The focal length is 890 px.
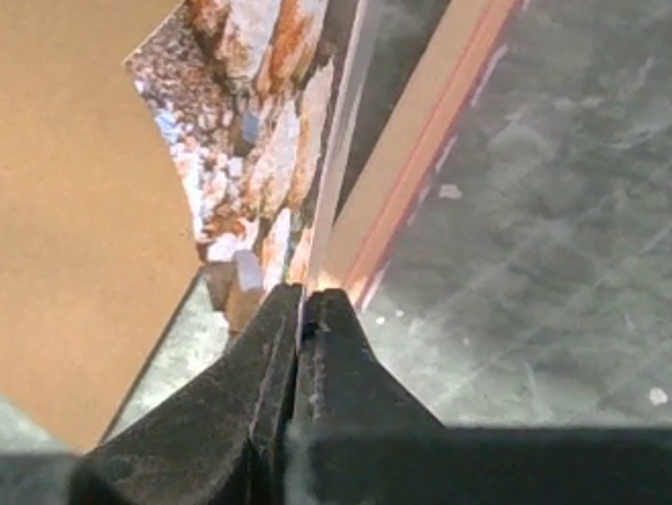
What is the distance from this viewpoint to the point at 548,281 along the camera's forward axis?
1.155 ft

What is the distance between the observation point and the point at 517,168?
0.353 meters

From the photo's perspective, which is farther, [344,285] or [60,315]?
[60,315]

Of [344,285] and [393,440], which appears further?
[344,285]

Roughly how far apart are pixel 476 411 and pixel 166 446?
293 mm

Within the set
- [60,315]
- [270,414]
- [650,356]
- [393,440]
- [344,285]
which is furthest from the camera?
[60,315]

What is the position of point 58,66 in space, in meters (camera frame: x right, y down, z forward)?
(-0.128, -0.086, 0.406)

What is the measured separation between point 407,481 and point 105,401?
38.9 centimetres

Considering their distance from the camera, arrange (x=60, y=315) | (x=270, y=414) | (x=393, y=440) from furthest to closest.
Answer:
(x=60, y=315)
(x=270, y=414)
(x=393, y=440)

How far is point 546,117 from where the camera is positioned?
0.350 m

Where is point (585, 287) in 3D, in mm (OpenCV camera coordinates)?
(98, 13, 348)

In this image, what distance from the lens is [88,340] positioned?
40.4 centimetres

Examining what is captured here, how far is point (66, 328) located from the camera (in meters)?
0.407

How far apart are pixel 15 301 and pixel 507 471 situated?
1.351ft

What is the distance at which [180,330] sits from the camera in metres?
0.395

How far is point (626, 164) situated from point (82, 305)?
24.3 cm

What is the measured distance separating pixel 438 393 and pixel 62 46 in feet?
0.756

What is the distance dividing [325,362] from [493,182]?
10.30 inches

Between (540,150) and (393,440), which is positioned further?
(540,150)

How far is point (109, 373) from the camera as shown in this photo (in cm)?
40.2

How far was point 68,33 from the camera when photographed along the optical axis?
40.4 cm

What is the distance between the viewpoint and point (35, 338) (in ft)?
1.353

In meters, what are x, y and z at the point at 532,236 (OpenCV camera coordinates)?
(0.078, -0.007, 0.353)
